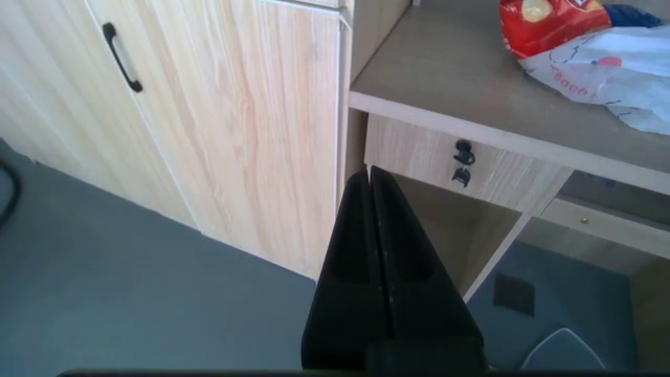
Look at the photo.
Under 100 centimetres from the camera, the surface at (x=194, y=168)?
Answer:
Yes.
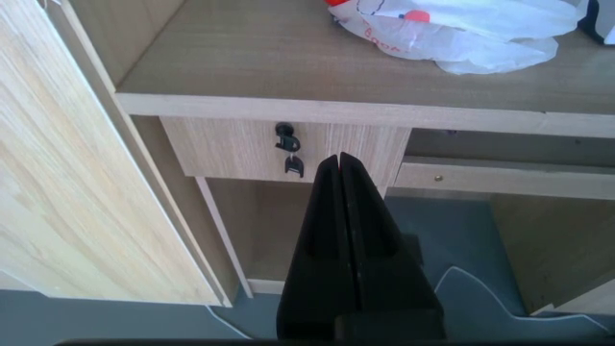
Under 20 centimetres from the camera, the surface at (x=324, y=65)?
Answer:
No.
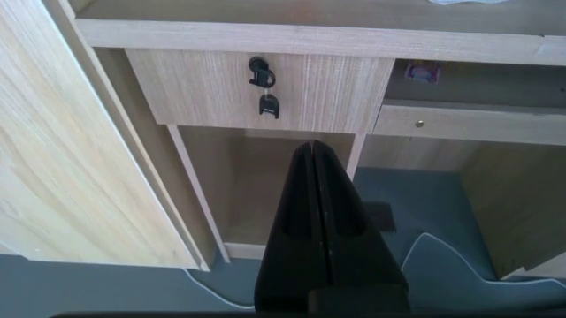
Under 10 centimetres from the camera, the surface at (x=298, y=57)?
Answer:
No.
